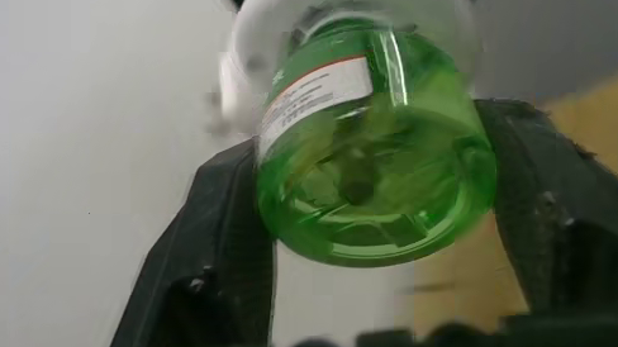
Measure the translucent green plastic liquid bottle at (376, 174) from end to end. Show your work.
Physical span ≈ 4.5 cm
Opposite edges: (373, 265), (381, 26)
Apparent span = √((381 - 373)² + (265 - 26)²) = 239 px
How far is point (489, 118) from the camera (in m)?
0.091
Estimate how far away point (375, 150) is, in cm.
8.1
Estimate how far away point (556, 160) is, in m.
0.074
